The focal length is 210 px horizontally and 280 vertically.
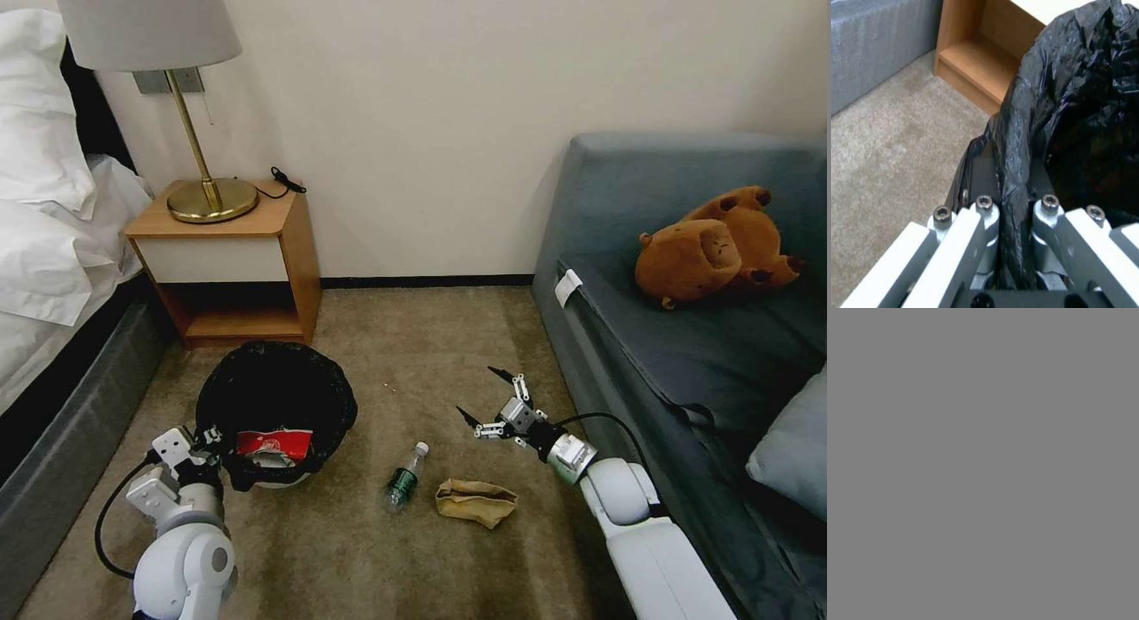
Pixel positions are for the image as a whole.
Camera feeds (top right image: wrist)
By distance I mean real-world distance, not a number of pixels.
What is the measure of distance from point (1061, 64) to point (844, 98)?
528 mm

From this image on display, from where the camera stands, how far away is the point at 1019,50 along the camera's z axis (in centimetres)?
86.6

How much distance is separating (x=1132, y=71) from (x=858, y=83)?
565 mm

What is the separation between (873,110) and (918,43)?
24.5cm

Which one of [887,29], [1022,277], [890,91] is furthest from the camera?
[890,91]

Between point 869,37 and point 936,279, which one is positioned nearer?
point 936,279

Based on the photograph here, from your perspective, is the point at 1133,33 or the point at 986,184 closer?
the point at 986,184

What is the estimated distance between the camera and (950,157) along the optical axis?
55.8 centimetres

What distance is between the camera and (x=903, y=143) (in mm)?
527

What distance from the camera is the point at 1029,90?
12.5 centimetres

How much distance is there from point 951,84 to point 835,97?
13.69 inches

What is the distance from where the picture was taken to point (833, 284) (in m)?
0.33

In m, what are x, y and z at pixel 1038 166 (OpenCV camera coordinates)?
(0.031, 0.005, 0.121)

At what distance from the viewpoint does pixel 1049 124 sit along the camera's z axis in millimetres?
144

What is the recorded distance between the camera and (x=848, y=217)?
1.283ft

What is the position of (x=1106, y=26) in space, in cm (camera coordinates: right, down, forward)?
(8.7, -6.8, 14.8)

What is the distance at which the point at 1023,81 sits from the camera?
12.6 centimetres
